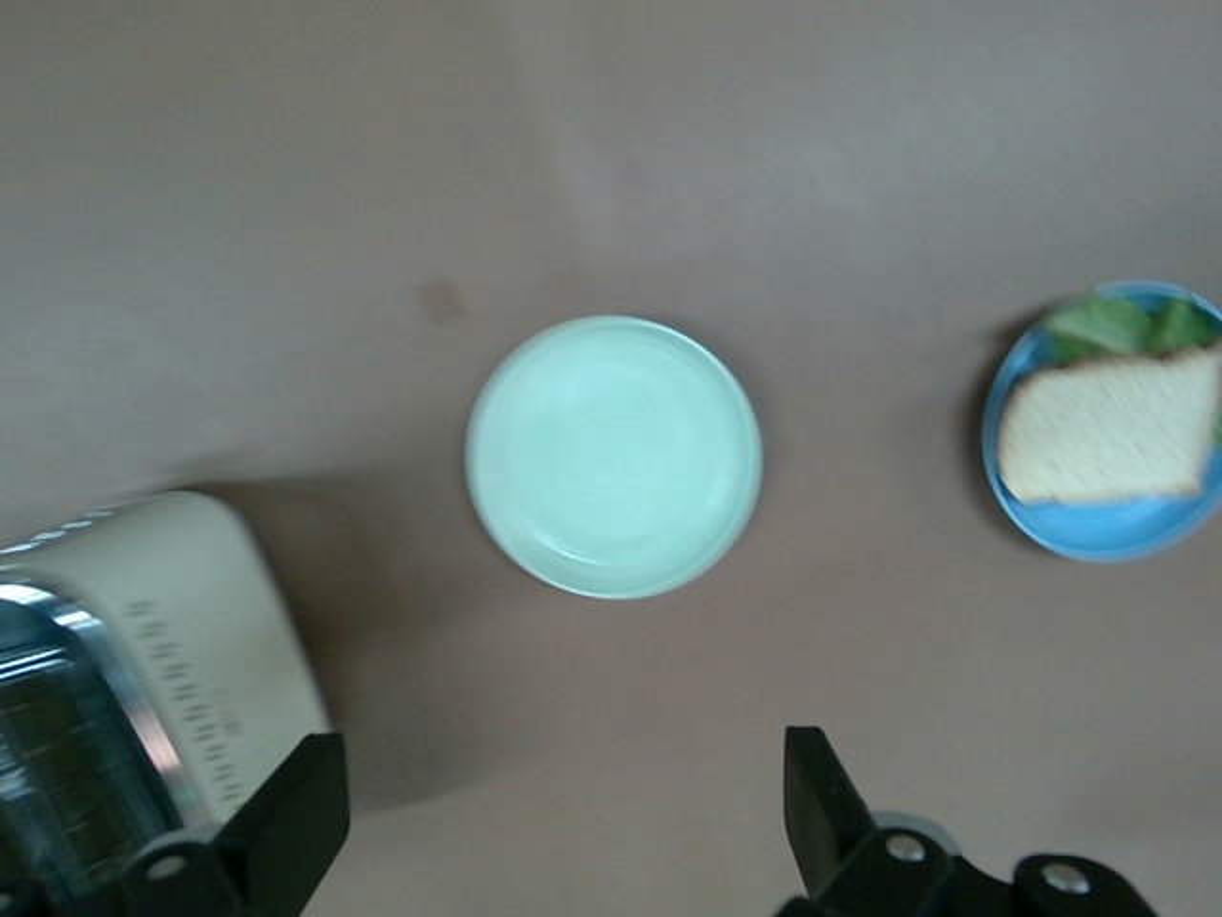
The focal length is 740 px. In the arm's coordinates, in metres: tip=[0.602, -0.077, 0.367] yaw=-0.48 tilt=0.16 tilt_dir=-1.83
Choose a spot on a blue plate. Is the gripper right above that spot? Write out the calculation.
Blue plate: at (613, 434)
Where the gripper would land: (583, 429)
Gap right in the picture ≈ 0.022 m
Gap up in the picture ≈ -0.005 m
Picture right, in the arm's axes = (cos(yaw), sin(yaw)) = (cos(-0.48), sin(-0.48)) = (0.887, -0.462)
Picture up, in the arm's axes = (-sin(yaw), cos(yaw)) = (0.462, 0.887)
Move = gap right · picture right + gap up · picture up = 0.022 · (0.887, -0.462) + (-0.005) · (0.462, 0.887) = (0.017, -0.015) m
New position = tip + move = (0.602, -0.077) + (0.017, -0.015) = (0.619, -0.092) m
Length of the move = √(0.017² + (-0.015)²) = 0.023 m
Lined up (within 0.02 m)? 0.023 ≥ 0.02, so no
